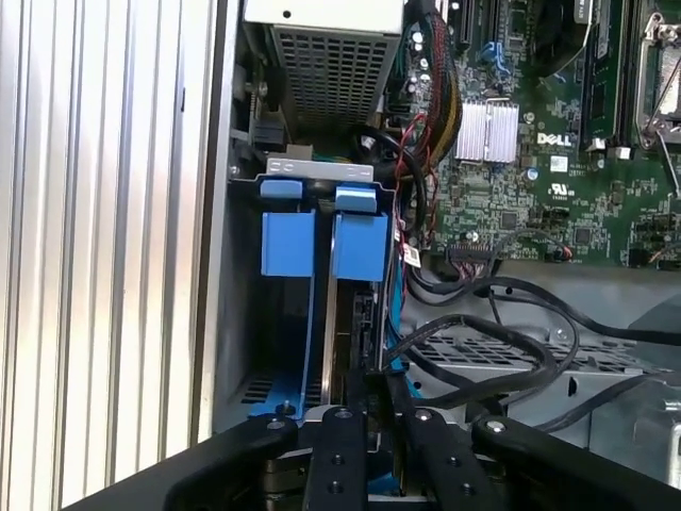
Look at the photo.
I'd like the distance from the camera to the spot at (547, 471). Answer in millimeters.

That's 84 mm.

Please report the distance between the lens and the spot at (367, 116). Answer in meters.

0.261 m.

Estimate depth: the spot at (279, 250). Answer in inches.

Looks like 6.8 in.

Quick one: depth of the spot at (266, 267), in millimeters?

It's roughly 172 mm from the lens.

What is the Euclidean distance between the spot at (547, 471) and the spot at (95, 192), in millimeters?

That's roughly 338 mm.

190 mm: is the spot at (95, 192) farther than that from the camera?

Yes

